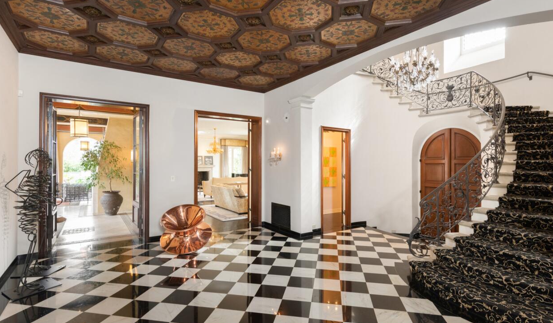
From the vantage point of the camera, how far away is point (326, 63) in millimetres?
4726

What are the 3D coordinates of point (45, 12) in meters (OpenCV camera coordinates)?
(-2.72, -1.75, 3.24)

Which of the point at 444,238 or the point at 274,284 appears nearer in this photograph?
the point at 274,284

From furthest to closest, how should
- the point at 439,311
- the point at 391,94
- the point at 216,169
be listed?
the point at 216,169 → the point at 391,94 → the point at 439,311

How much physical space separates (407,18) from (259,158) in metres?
4.04

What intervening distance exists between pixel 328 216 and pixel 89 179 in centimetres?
717

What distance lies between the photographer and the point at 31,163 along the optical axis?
13.4ft

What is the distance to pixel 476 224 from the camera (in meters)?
3.45

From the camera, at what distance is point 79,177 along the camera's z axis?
1401cm

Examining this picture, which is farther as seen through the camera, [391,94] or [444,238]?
[391,94]

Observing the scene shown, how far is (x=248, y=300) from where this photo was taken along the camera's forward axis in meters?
2.86

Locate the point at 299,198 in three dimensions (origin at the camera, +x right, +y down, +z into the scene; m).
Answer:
(0.46, 0.74, 5.41)

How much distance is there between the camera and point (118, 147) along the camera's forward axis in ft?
27.5

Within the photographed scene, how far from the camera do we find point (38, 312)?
2.60 metres

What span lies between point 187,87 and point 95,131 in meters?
7.24

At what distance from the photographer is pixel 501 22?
281cm

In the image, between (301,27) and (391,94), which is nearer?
(301,27)

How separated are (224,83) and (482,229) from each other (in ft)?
16.8

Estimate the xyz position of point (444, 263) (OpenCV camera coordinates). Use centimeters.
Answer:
(205, 125, 329)

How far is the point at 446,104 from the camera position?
6.55 metres

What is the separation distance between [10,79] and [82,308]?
323cm

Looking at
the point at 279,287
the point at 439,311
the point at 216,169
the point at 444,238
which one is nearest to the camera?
the point at 439,311

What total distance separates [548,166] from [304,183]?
12.3 ft
